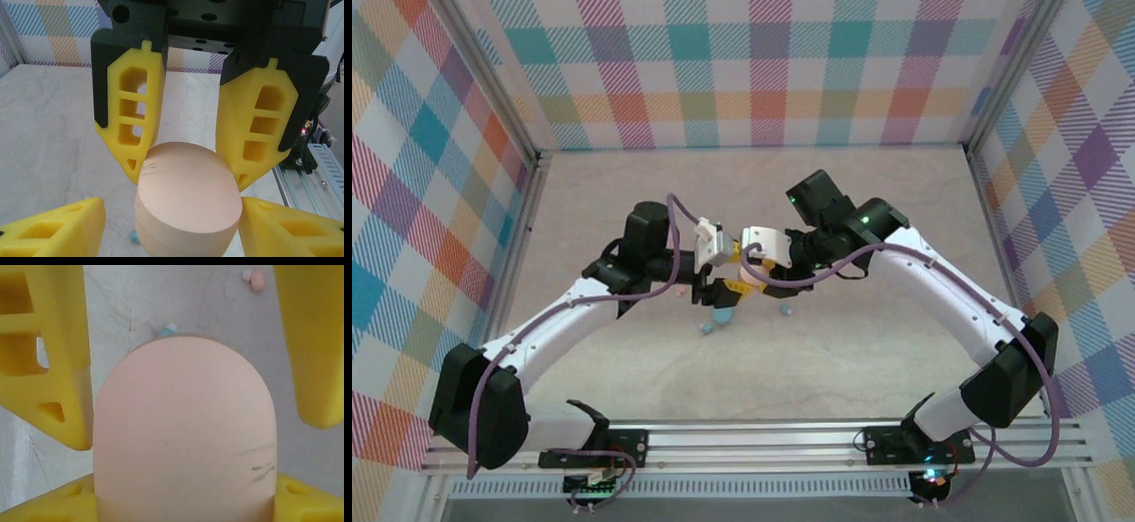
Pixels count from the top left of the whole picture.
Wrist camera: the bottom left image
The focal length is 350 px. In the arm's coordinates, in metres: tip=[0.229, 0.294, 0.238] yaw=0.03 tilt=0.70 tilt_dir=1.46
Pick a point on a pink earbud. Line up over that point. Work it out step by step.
Pink earbud: at (256, 281)
Where the gripper would land: (185, 497)
Error right in the picture: about 0.101 m
Error up in the picture: about 0.177 m
Picture right, in the arm's axes = (cos(yaw), sin(yaw)) = (cos(0.03), sin(0.03)) = (1.000, 0.030)
Picture up, in the arm's axes = (-sin(yaw), cos(yaw)) = (-0.030, 1.000)
Move = error right * picture right + error up * picture up = 0.101 * (1.000, 0.030) + 0.177 * (-0.030, 1.000) = (0.096, 0.180) m
New position = tip + move = (0.229, 0.294) + (0.096, 0.180) = (0.325, 0.474) m
Distance to move = sqrt(0.096^2 + 0.180^2) = 0.204 m
Lined up to begin with (within 0.02 m)? 0.204 >= 0.02, so no
